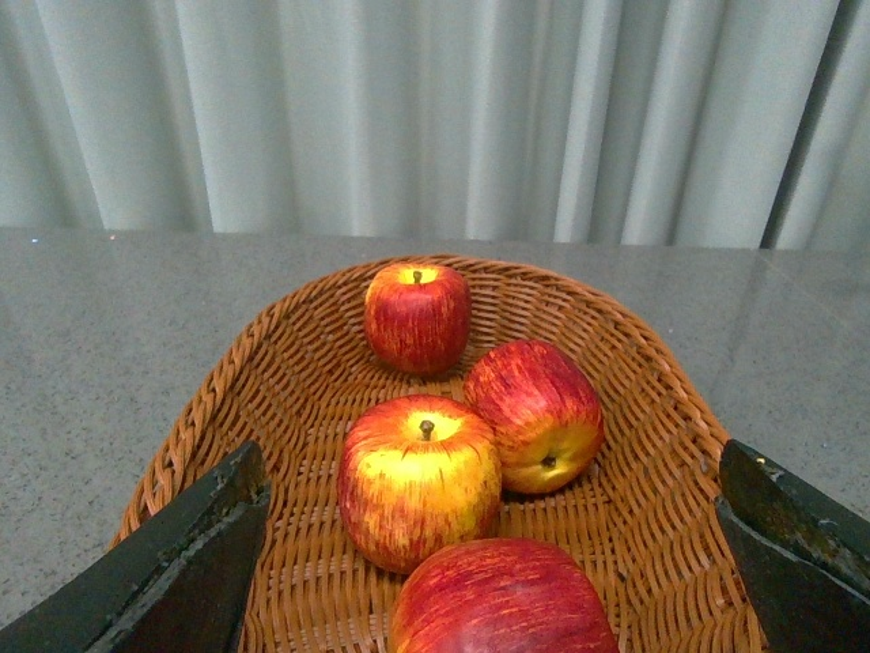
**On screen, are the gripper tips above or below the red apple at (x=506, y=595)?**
above

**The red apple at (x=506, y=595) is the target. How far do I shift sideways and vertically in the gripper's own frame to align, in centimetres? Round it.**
right: 1 / down: 7

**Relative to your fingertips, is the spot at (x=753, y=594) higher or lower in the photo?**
lower

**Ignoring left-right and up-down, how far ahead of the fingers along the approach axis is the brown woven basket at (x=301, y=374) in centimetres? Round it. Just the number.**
20

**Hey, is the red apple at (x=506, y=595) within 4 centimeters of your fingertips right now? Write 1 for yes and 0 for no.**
0

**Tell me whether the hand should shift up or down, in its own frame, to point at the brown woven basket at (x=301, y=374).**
down

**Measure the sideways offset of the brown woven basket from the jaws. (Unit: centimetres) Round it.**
left: 9

